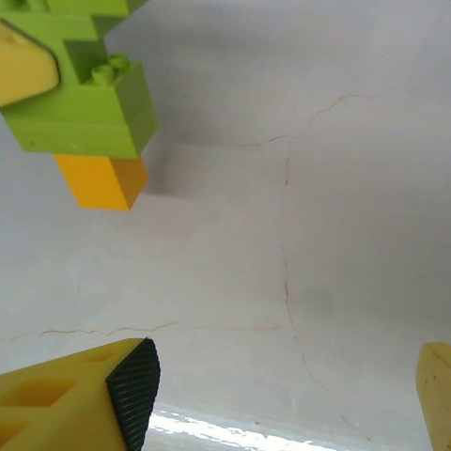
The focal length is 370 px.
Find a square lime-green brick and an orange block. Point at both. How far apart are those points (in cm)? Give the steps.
Square lime-green brick: pixel (92, 140), depth: about 18.1 cm
Orange block: pixel (102, 182), depth: about 20.3 cm
Difference across the image: about 1.9 cm
Depth difference = 20.3 - 18.1 = 2.2 cm
Straight-line distance = sqrt(difference across the image^2 + depth difference^2) = sqrt(1.9^2 + 2.2^2) = 2.9 cm
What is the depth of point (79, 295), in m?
0.258
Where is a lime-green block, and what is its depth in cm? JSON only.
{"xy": [92, 102], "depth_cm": 16.4}
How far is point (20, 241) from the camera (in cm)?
27.0
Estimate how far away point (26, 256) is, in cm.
26.7
